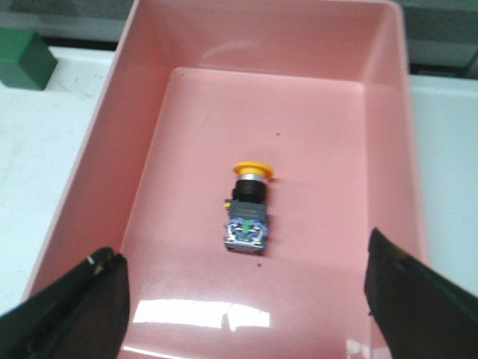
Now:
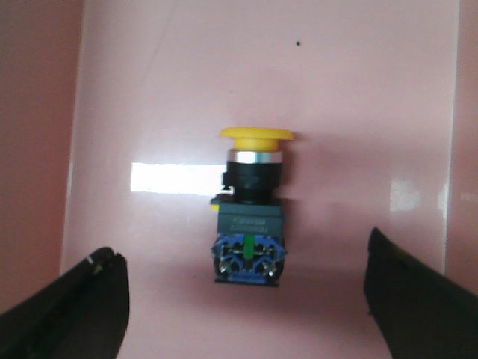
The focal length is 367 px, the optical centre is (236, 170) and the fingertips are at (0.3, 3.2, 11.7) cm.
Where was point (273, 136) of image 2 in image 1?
[264, 166]
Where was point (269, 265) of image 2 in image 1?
[257, 238]
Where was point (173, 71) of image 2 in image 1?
[207, 142]
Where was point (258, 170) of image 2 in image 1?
[254, 184]
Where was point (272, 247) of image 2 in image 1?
[260, 227]
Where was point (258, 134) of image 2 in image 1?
[255, 164]
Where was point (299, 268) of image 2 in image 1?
[277, 255]
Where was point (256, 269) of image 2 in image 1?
[249, 239]
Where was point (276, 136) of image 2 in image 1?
[265, 167]
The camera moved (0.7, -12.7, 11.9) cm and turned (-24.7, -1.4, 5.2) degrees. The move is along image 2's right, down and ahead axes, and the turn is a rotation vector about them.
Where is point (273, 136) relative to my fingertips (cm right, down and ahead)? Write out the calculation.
In image 1: (264, 166)
Lens distortion: small
With the camera's turn undone = (264, 166) rotated by (24.7, 1.4, -5.2) degrees = (268, -7)
Shift in y = -7 - 136 = -143 px
Pixels from centre = -7 - 170 = -177 px
Depth = (focal length * move down - pixels from centre * move ahead) / shift = (367 * (-12.7) - (-177) * 11.9) / (-143) = (-4660.9 - (-2106.3)) / (-143) = -2554.6 / (-143) = 17.9 cm
Right of the camera = (x - centre x) * depth / focal length = (273 - 236) * 17.9 / 367 = 1.8 cm
Down from the camera = (y - centre y) * depth / focal length = (136 - 170) * 17.9 / 367 = -1.7 cm
Offset = (right, down, depth) - fingertips = (1.8, -1.7, 17.9) - (0.3, 3.2, 11.7) = (1.5, -4.9, 6.2) cm
Between the fingers? no
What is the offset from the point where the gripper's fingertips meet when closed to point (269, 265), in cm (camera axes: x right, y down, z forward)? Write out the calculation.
In image 1: (257, 238)
Lens distortion: small
With the camera's turn undone = (257, 238) rotated by (24.7, 1.4, -5.2) degrees = (265, 75)
Shift in y = 75 - 265 = -190 px
Pixels from centre = 75 - 170 = -95 px
Depth = (focal length * move down - pixels from centre * move ahead) / shift = (367 * (-12.7) - (-95) * 11.9) / (-190) = (-4660.9 - (-1130.5)) / (-190) = -3530.4 / (-190) = 18.6 cm
Right of the camera = (x - centre x) * depth / focal length = (269 - 236) * 18.6 / 367 = 1.7 cm
Down from the camera = (y - centre y) * depth / focal length = (265 - 170) * 18.6 / 367 = 4.8 cm
Offset = (right, down, depth) - fingertips = (1.7, 4.8, 18.6) - (0.3, 3.2, 11.7) = (1.4, 1.6, 6.9) cm
Between the fingers? no
